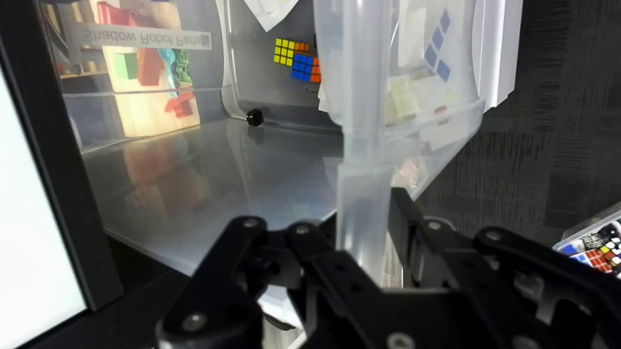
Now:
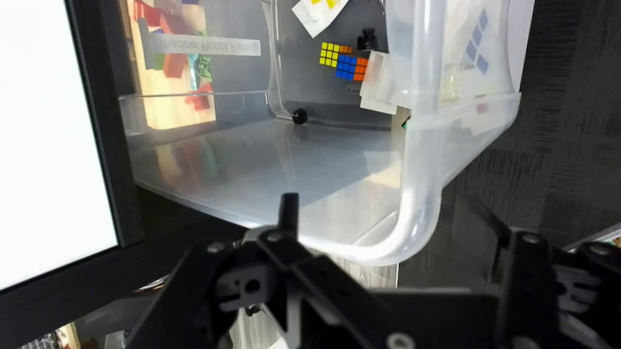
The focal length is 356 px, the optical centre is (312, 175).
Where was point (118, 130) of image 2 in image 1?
[70, 155]
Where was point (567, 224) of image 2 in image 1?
[574, 203]
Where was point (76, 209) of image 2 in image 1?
[20, 272]
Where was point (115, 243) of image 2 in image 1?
[83, 307]
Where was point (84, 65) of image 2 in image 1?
[6, 67]
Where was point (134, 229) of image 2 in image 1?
[107, 284]
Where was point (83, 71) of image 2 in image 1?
[6, 76]
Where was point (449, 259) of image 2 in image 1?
hidden
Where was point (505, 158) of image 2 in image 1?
[505, 140]
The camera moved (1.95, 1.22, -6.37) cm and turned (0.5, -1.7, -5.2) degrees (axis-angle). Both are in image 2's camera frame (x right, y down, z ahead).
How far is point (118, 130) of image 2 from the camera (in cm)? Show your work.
Same point in image 1: (70, 155)
Lens distortion: small
Corrected for the turn = (70, 155) rotated by (-0.5, 1.7, 5.2) degrees = (88, 138)
Disparity in x = 88 − 118 = -30 px
Pixels from centre = 88 − 312 = -224 px
Depth = (focal length × move right − pixels from centre × move ahead) / disparity = (356 × 1.95 − (-224) × (-6.37)) / (-30) = (694.2 − 1426.88) / (-30) = -732.68 / (-30) = 24.4 cm
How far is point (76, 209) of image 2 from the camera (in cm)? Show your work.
Same point in image 1: (20, 272)
Lens distortion: small
Corrected for the turn = (20, 272) rotated by (-0.5, 1.7, 5.2) degrees = (29, 247)
Disparity in x = 29 − 76 = -47 px
Pixels from centre = 29 − 312 = -283 px
Depth = (focal length × move right − pixels from centre × move ahead) / disparity = (356 × 1.95 − (-283) × (-6.37)) / (-47) = (694.2 − 1802.71) / (-47) = -1108.51 / (-47) = 23.6 cm
